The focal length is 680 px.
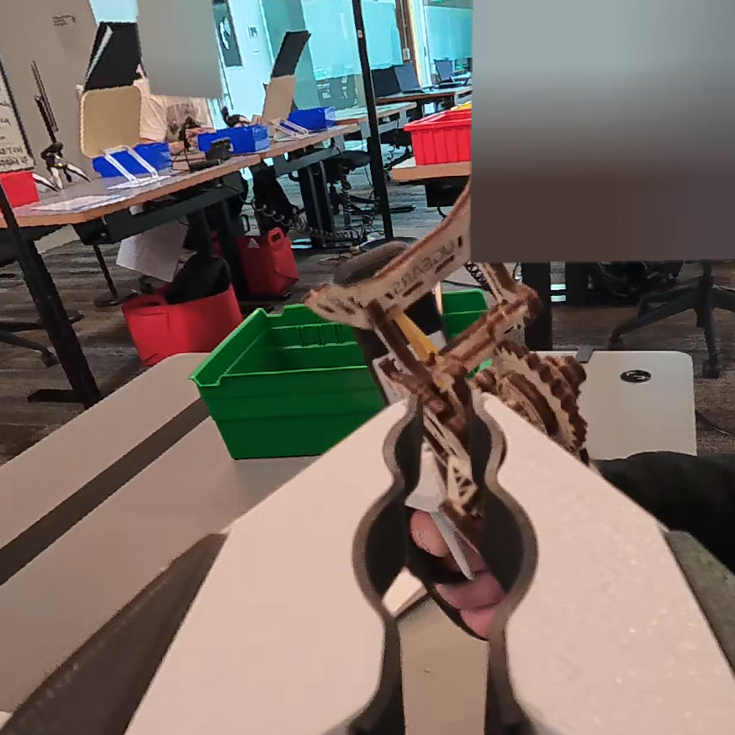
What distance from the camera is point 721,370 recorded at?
7.243 feet

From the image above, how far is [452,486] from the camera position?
18.2cm

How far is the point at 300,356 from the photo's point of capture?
2.897ft

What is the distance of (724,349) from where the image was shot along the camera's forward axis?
2.345 meters

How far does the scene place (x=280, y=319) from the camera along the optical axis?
2.882ft

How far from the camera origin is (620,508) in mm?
93

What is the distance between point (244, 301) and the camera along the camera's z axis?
12.886 feet

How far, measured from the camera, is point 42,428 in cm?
269.4

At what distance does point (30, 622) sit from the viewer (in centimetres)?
54.4
